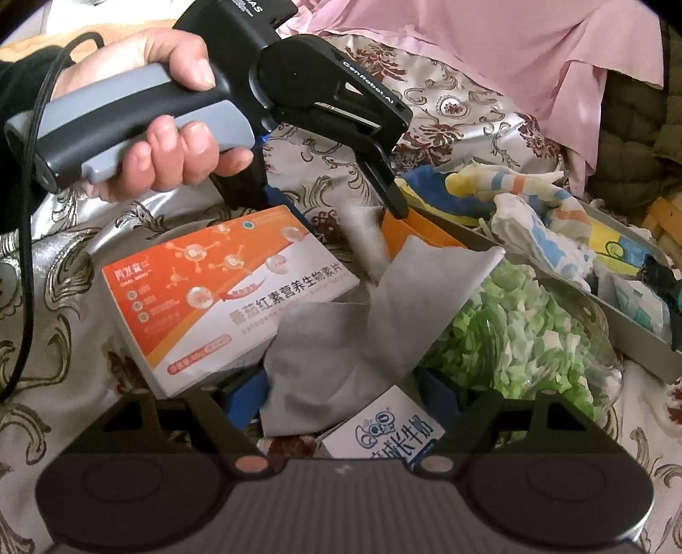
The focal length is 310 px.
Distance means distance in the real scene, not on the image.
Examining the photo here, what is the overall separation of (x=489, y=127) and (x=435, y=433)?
19.80 inches

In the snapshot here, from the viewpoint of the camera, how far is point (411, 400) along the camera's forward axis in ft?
0.476

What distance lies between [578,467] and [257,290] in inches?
5.78

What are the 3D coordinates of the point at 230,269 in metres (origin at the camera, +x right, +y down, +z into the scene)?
(-0.058, -0.013, 0.154)

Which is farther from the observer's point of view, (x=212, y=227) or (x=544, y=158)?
(x=544, y=158)

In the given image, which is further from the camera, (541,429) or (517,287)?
(517,287)

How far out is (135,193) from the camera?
0.114 m

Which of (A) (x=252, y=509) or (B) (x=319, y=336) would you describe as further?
(B) (x=319, y=336)

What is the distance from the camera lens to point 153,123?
10.0 centimetres

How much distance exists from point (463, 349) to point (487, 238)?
136 mm

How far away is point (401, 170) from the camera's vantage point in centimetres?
43.6

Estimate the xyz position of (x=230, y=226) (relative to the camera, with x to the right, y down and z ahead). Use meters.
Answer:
(-0.066, -0.040, 0.173)

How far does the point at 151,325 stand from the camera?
11.8 centimetres

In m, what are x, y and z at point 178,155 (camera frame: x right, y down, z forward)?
(-0.074, -0.063, 0.117)

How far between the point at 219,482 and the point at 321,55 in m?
0.171

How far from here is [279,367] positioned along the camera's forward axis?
0.142m

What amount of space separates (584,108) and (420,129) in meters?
0.428

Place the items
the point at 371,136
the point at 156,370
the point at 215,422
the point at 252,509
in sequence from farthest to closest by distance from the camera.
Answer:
the point at 371,136
the point at 156,370
the point at 215,422
the point at 252,509

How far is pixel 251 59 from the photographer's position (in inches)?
5.01

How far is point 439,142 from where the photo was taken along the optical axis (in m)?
0.425

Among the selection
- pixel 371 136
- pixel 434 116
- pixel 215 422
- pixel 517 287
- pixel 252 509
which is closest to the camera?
pixel 252 509

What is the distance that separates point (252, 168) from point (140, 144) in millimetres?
104

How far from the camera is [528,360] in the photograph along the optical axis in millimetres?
146
